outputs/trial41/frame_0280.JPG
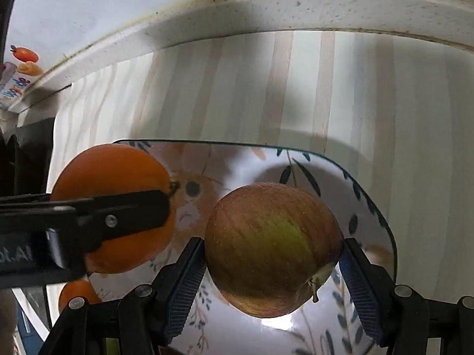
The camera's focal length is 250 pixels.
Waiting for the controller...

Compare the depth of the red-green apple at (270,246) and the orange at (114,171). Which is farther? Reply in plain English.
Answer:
Given the red-green apple at (270,246) and the orange at (114,171), the farther one from the lens is the orange.
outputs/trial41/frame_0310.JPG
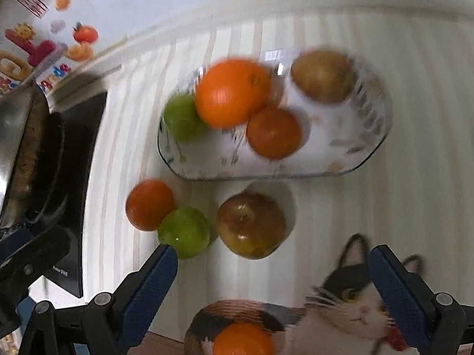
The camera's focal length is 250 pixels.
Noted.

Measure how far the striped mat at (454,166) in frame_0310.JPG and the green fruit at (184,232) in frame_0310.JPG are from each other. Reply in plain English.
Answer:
The straight-line distance between the striped mat at (454,166) in frame_0310.JPG and the green fruit at (184,232) in frame_0310.JPG is 30.3 centimetres.
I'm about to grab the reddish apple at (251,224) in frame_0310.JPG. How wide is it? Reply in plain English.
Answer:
The width of the reddish apple at (251,224) in frame_0310.JPG is 6.3 centimetres.
